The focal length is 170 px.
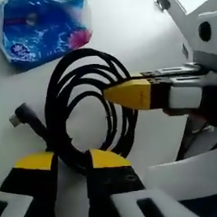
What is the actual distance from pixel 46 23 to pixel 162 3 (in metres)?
1.305

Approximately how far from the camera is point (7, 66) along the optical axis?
132mm

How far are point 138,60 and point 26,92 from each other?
25.9 centimetres

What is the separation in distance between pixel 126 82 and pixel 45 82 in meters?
0.082

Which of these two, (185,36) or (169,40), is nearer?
(169,40)

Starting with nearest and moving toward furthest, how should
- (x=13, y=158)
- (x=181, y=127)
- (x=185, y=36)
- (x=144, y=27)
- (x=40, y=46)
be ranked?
1. (x=13, y=158)
2. (x=40, y=46)
3. (x=181, y=127)
4. (x=144, y=27)
5. (x=185, y=36)

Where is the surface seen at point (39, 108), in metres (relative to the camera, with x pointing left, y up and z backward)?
(0.062, -0.001, -0.146)

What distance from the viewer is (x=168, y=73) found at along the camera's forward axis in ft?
0.619

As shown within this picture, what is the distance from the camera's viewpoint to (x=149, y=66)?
1.214 feet

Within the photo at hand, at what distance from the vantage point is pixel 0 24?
0.354 ft

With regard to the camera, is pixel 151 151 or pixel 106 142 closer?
pixel 106 142

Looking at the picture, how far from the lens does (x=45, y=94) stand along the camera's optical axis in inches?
6.07

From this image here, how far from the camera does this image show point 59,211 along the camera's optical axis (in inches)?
4.97

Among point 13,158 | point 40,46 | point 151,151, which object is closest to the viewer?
point 13,158

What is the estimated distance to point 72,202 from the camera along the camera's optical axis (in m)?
0.138

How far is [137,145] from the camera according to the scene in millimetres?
239

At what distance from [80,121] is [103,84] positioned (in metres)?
0.044

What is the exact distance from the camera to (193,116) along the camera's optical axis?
0.187 meters

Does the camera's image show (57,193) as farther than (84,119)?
No

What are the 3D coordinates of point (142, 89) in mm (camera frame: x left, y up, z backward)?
(-32, 17, -159)

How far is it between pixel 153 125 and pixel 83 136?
155mm

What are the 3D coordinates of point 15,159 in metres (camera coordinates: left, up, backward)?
(0.069, -0.043, -0.115)

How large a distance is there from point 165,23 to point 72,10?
0.846 metres
